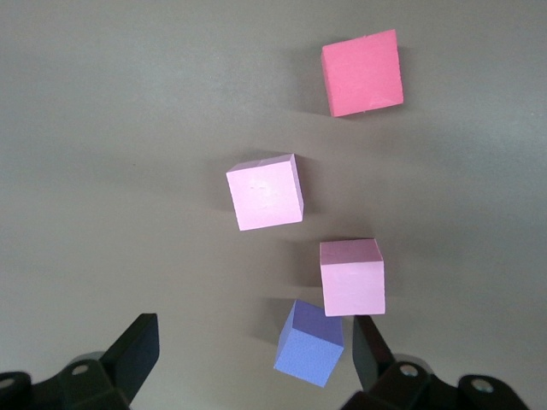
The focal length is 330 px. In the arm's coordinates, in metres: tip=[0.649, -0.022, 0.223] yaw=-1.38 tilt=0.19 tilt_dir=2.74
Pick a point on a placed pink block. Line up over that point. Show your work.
Placed pink block: pixel (352, 264)
Going straight down, the gripper lands at: (288, 214)
Offset right in the image ~ 0.068 m
Offset up in the image ~ -0.034 m
Image right, in the arm's axes = (cos(yaw), sin(yaw)) = (cos(-1.38), sin(-1.38)) = (0.190, -0.982)
Image up, in the arm's axes = (-sin(yaw), cos(yaw)) = (0.982, 0.190)
Move = offset right * image right + offset up * image up = 0.068 * (0.190, -0.982) + (-0.034) * (0.982, 0.190) = (-0.020, -0.073) m
Target = tip + move = (0.649, -0.022) + (-0.020, -0.073) = (0.629, -0.095) m
Distance to move = sqrt((-0.020)**2 + (-0.073)**2) = 0.076 m
Lined up already (within 0.02 m)? 0.076 >= 0.02, so no
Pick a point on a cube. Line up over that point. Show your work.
Cube: pixel (310, 348)
Going straight down, the gripper lands at: (288, 214)
Offset right in the image ~ 0.028 m
Offset up in the image ~ -0.137 m
Image right, in the arm's axes = (cos(yaw), sin(yaw)) = (cos(-1.38), sin(-1.38)) = (0.190, -0.982)
Image up, in the arm's axes = (-sin(yaw), cos(yaw)) = (0.982, 0.190)
Move = offset right * image right + offset up * image up = 0.028 * (0.190, -0.982) + (-0.137) * (0.982, 0.190) = (-0.129, -0.054) m
Target = tip + move = (0.649, -0.022) + (-0.129, -0.054) = (0.520, -0.076) m
Distance to move = sqrt((-0.129)**2 + (-0.054)**2) = 0.140 m
Lined up already (within 0.02 m)? 0.140 >= 0.02, so no
